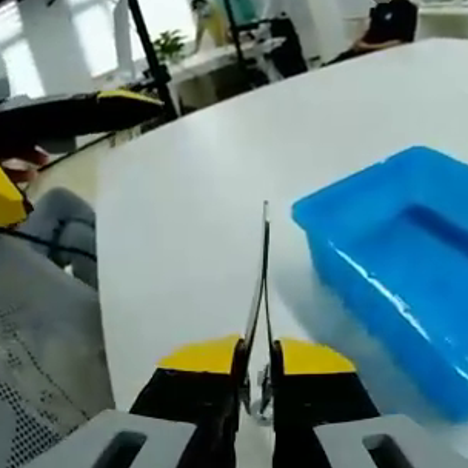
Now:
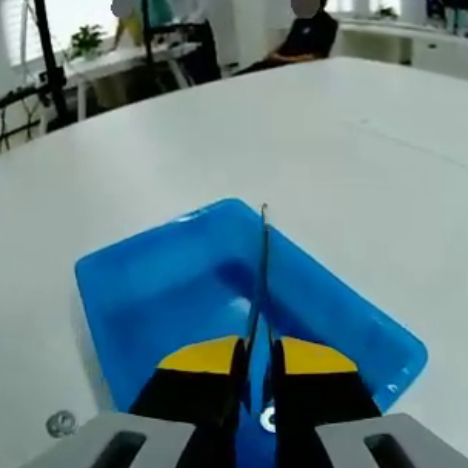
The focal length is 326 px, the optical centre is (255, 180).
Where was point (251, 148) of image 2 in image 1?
[387, 120]
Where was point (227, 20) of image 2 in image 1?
[305, 14]
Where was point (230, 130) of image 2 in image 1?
[359, 106]
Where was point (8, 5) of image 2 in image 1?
[81, 20]
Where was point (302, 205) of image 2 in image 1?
hidden
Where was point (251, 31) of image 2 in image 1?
[329, 23]
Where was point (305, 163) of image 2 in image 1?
[442, 129]
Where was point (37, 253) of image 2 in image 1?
[199, 224]
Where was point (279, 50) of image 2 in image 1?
[364, 38]
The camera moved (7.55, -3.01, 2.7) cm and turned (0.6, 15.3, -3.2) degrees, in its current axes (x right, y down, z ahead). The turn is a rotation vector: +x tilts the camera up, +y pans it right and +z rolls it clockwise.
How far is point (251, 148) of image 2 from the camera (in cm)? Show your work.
Match in image 1: (387, 120)
Lens distortion: too large to triangulate
Depth: about 43.4 cm
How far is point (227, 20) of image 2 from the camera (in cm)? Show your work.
Match in image 1: (305, 14)
Lens distortion: too large to triangulate
Depth: about 412.9 cm
